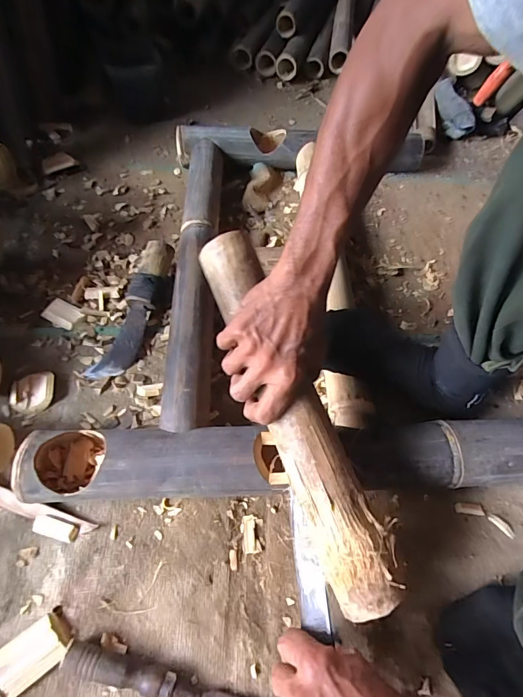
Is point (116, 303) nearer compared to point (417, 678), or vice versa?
point (417, 678)

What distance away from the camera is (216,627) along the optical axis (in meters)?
0.425

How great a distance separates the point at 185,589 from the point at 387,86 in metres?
0.519

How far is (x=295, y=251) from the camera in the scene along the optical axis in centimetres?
36.6

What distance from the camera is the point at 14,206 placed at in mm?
747

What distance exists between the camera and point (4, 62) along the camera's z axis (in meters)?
0.748

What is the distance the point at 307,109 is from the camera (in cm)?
93.9

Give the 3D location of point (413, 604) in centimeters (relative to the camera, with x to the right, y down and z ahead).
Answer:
(16.5, 27.4, 43.4)

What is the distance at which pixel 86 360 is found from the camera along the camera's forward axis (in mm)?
582

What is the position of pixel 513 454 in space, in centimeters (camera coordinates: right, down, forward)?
(29.4, 12.1, 45.7)

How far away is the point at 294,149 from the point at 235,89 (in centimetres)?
35.2

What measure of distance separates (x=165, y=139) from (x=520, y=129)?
2.647 ft

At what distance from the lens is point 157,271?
0.619 metres

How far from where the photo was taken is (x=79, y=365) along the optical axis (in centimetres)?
57.9

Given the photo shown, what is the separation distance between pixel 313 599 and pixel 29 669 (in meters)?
0.280

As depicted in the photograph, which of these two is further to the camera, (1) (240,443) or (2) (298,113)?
(2) (298,113)

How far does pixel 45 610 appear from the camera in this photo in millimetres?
432

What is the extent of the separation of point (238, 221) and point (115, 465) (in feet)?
1.562

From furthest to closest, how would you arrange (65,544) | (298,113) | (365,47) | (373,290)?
1. (298,113)
2. (373,290)
3. (65,544)
4. (365,47)

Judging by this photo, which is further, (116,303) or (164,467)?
(116,303)

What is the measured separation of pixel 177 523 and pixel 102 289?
0.371m

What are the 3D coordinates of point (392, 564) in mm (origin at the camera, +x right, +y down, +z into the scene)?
(121, 196, 367)

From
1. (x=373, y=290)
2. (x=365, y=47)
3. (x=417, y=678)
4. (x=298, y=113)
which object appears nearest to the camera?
(x=365, y=47)
